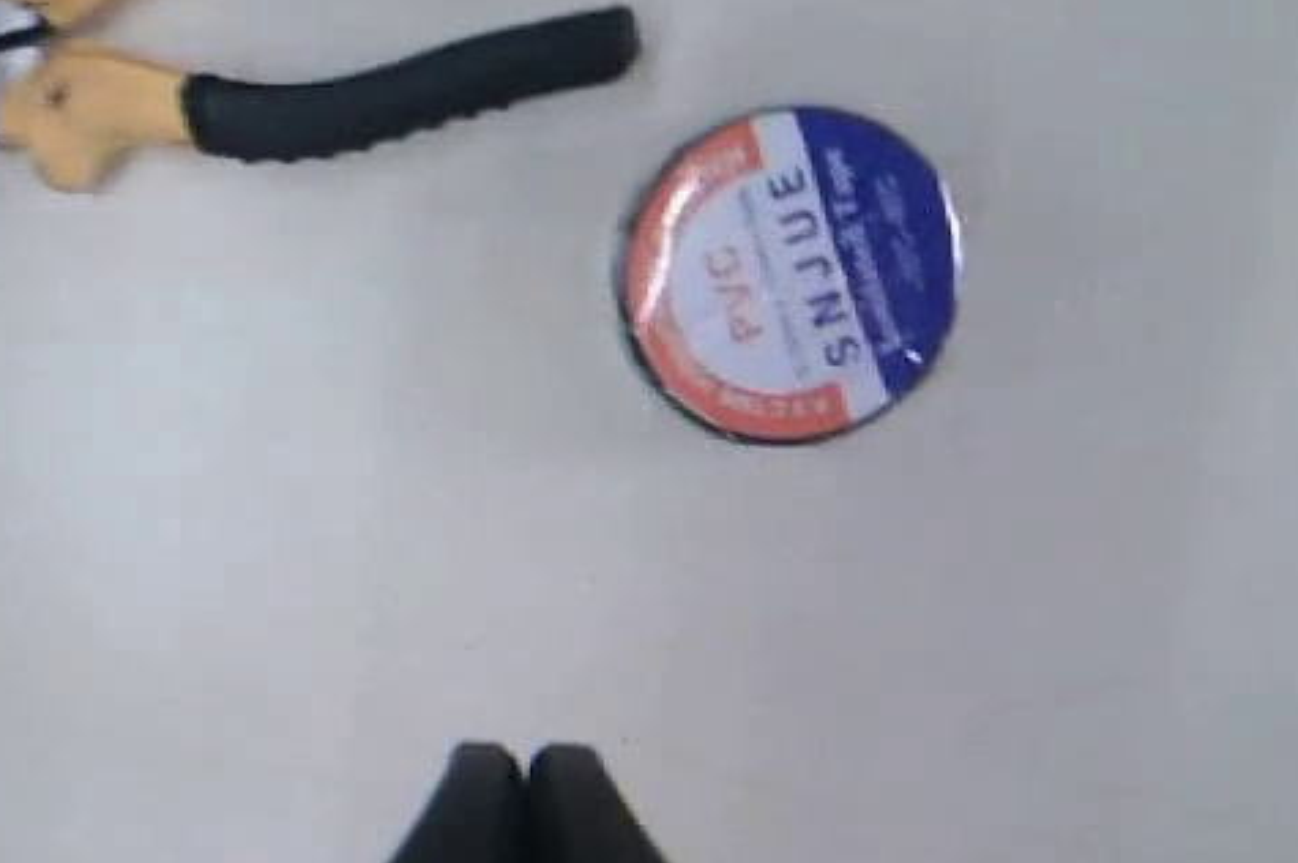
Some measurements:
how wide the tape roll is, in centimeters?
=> about 5.3 cm
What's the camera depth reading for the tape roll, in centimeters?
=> about 21.0 cm
